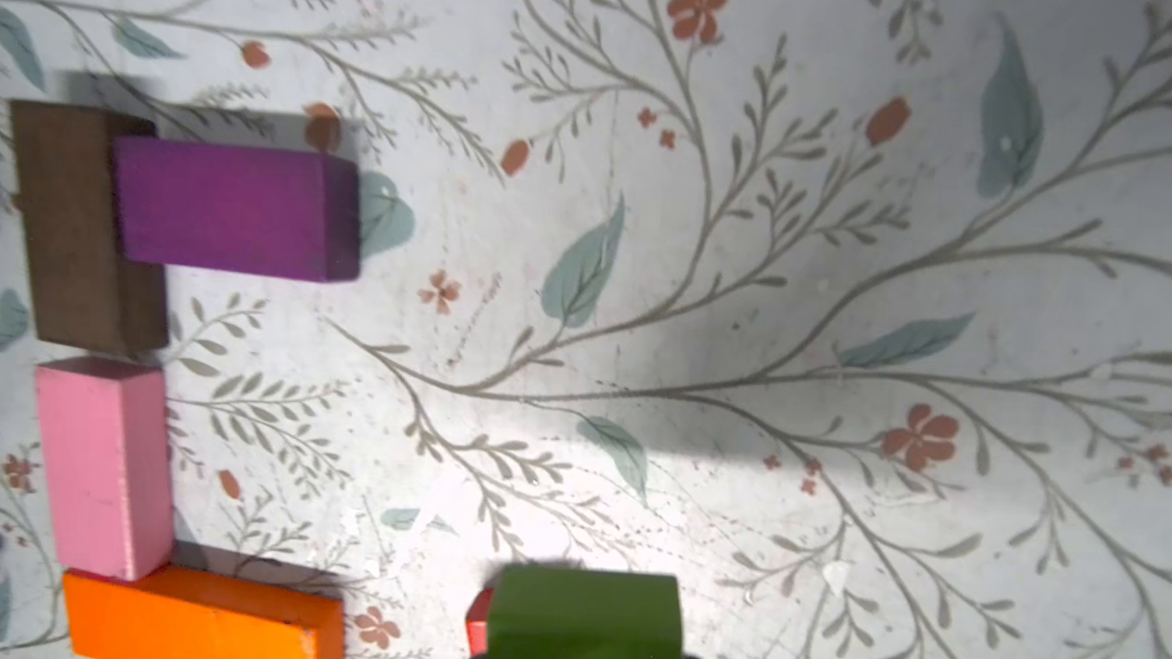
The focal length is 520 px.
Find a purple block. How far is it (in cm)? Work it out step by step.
Location: (237, 209)
Edges: (118, 199), (358, 220)
Apparent size = sqrt((358 - 118)^2 + (220 - 199)^2) = 241 px
True size ≈ 6.1 cm
Depth = focal length * true size / apparent size = 520 * 6.1 / 241 = 13.2 cm
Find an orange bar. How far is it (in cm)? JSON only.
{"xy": [227, 634], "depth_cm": 16.0}
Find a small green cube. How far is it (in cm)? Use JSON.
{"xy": [585, 631], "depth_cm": 7.9}
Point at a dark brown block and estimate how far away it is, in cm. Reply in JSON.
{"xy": [96, 296], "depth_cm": 14.2}
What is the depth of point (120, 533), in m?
0.158
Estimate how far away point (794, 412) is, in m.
0.131
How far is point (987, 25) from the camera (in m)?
0.109
